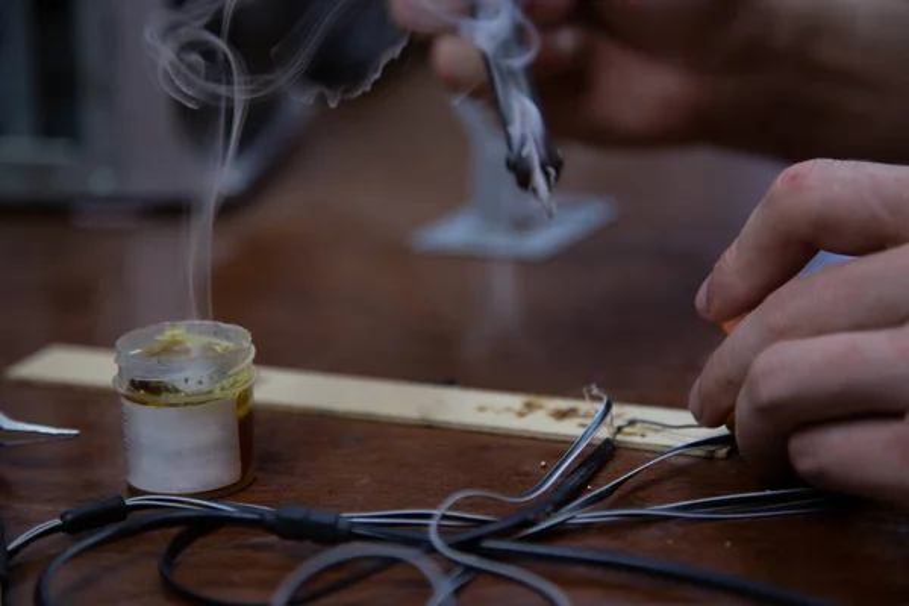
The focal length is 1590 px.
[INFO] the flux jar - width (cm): 2.9
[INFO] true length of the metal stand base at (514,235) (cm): 8.0
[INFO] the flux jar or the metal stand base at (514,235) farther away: metal stand base
